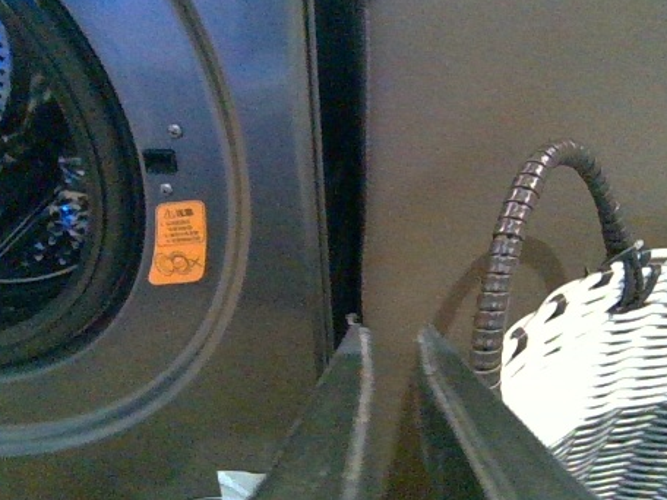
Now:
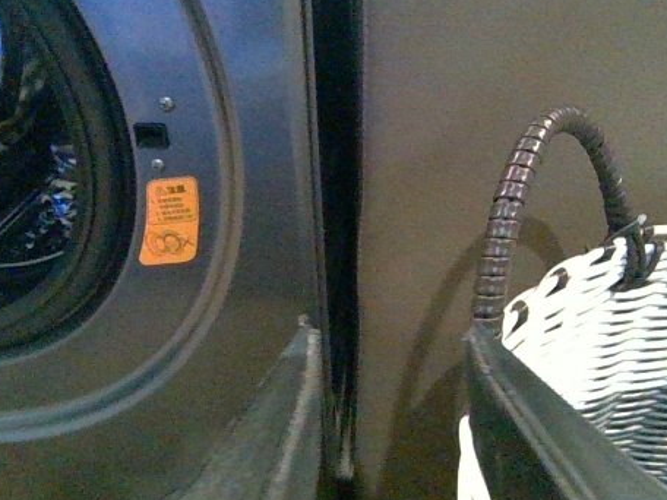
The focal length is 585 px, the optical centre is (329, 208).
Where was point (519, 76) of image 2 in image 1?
[520, 102]
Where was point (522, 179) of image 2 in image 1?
[520, 216]
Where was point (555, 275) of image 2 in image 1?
[553, 301]
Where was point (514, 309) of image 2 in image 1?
[513, 336]
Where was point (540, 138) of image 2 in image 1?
[537, 174]
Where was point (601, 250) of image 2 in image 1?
[599, 275]
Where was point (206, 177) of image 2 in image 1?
[214, 201]
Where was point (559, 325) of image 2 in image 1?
[558, 348]
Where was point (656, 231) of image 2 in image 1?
[653, 255]
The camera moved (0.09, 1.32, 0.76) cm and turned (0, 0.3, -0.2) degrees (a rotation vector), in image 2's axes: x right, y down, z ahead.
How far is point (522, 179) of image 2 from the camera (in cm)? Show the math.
Match in image 1: (520, 216)
Lens distortion: small
Corrected for the turn = (520, 216) rotated by (0, -0.3, 0.2) degrees = (517, 217)
Disparity in y = 217 - 179 = 38 px
Pixels from centre = 217 - 208 = 9 px
Depth = (focal length * move down - pixels from centre * move ahead) / disparity = (585 * 1.32 - 9 * 0.76) / 38 = (772.2 - 6.84) / 38 = 765.36 / 38 = 20.1 cm
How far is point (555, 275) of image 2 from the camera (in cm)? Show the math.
Match in image 1: (553, 301)
Lens distortion: small
Corrected for the turn = (553, 301) rotated by (0, -0.3, 0.2) degrees = (549, 302)
Disparity in y = 302 - 275 = 27 px
Pixels from centre = 302 - 208 = 94 px
Depth = (focal length * move down - pixels from centre * move ahead) / disparity = (585 * 1.32 - 94 * 0.76) / 27 = (772.2 - 71.44) / 27 = 700.76 / 27 = 26.0 cm
